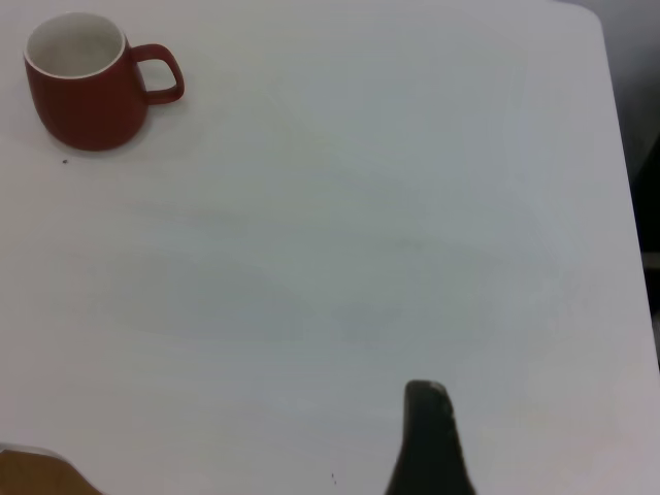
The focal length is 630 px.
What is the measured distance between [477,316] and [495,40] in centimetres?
33.2

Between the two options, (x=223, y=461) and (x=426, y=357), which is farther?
(x=426, y=357)

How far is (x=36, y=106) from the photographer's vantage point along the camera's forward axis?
0.54m

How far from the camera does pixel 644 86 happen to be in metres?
0.84

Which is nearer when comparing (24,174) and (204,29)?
(24,174)

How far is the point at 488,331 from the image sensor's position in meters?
0.51

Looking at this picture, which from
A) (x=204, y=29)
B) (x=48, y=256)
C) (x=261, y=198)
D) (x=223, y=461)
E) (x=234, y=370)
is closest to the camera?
(x=223, y=461)

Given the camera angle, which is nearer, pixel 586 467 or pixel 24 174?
pixel 586 467

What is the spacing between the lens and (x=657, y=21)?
0.76 m

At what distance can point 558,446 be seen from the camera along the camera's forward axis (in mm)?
465

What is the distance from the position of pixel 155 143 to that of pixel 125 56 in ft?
0.29

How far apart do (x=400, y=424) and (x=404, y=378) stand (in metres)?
0.04

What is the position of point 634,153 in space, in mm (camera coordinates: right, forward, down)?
(442, 903, -142)

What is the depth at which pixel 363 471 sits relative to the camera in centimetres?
44.6

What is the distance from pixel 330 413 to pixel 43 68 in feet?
1.19

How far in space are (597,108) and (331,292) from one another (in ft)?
1.14

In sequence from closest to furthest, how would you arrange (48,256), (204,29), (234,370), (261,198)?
1. (234,370)
2. (48,256)
3. (261,198)
4. (204,29)

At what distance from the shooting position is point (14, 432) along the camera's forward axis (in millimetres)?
443

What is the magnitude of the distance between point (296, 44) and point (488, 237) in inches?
11.29

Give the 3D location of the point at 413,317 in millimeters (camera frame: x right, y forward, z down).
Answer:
(72, 509, 52)

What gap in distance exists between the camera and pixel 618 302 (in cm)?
53.0

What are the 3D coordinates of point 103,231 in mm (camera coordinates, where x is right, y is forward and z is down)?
(-185, 528, -18)

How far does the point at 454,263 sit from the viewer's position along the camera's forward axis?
1.764ft
